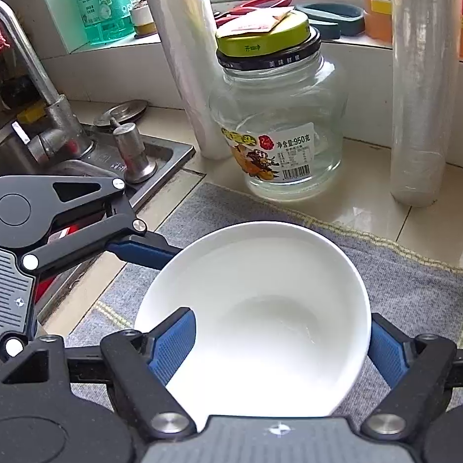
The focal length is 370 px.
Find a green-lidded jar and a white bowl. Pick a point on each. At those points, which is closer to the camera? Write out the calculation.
Green-lidded jar: at (279, 101), depth ≈ 25.8 cm
White bowl: at (279, 303), depth ≈ 17.3 cm
Depths: 17.3 < 25.8
Answer: white bowl
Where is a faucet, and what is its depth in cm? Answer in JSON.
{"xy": [68, 134], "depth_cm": 44.7}
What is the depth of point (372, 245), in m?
0.277
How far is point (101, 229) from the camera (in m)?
0.163
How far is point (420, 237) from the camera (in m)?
0.279
